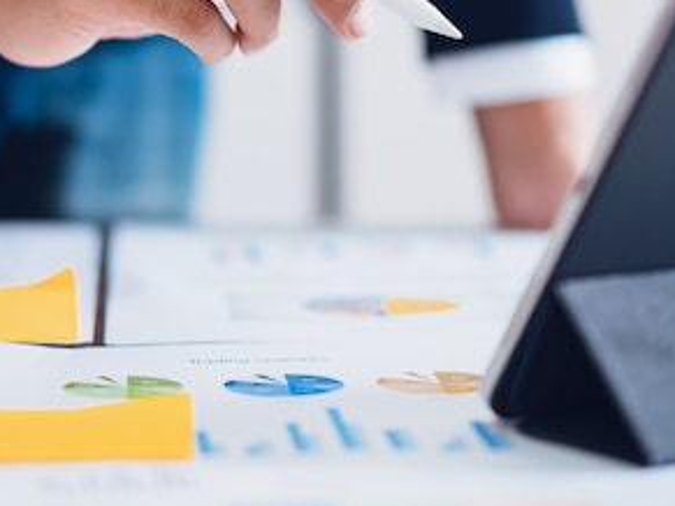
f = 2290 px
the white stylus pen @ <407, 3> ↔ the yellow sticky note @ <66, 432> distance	18.9 centimeters
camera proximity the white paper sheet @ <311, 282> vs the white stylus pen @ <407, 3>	the white stylus pen
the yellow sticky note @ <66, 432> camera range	67.9 centimeters
